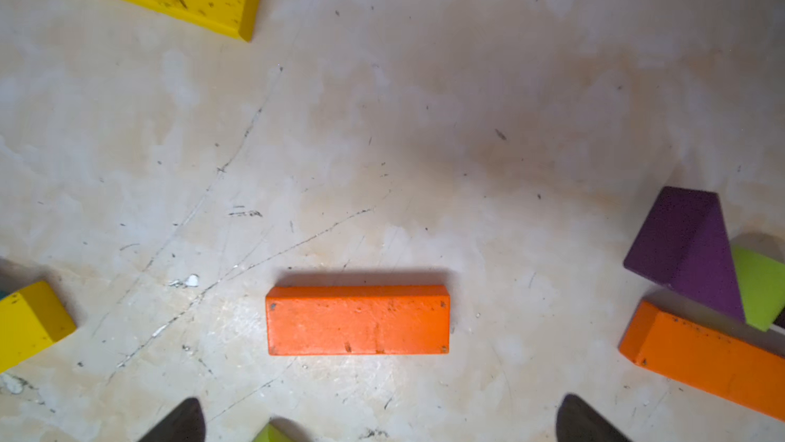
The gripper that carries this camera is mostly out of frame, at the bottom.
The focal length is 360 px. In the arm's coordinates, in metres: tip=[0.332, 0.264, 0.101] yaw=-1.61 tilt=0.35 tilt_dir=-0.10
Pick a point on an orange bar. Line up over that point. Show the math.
Orange bar: at (321, 321)
Spot straight below the gripper: (367, 312)
Error right in the image ≈ -0.023 m
Error up in the image ≈ -0.004 m
Image right, in the arm's axes = (cos(yaw), sin(yaw)) = (cos(-1.61), sin(-1.61)) = (-0.039, -0.999)
Image up, in the arm's axes = (-sin(yaw), cos(yaw)) = (0.999, -0.039)
Move = error right × image right + error up × image up = -0.023 × (-0.039, -0.999) + (-0.004) × (0.999, -0.039) = (-0.003, 0.023) m
Target = tip + move = (0.332, 0.264) + (-0.003, 0.023) = (0.329, 0.287) m
Distance to move = √((-0.003)² + 0.023²) = 0.023 m
Lined up already (within 0.02 m)? 0.023 ≥ 0.02, so no
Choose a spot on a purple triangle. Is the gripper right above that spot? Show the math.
Purple triangle: at (679, 255)
Spot straight below the gripper: (367, 312)
Error right in the image ≈ 0.142 m
Error up in the image ≈ 0.029 m
Image right, in the arm's axes = (cos(yaw), sin(yaw)) = (cos(-1.61), sin(-1.61)) = (-0.039, -0.999)
Image up, in the arm's axes = (-sin(yaw), cos(yaw)) = (0.999, -0.039)
Move = error right × image right + error up × image up = 0.142 × (-0.039, -0.999) + 0.029 × (0.999, -0.039) = (0.023, -0.143) m
Target = tip + move = (0.332, 0.264) + (0.023, -0.143) = (0.355, 0.121) m
Distance to move = √(0.023² + (-0.143)²) = 0.145 m
Lined up (within 0.02 m)? 0.145 ≥ 0.02, so no
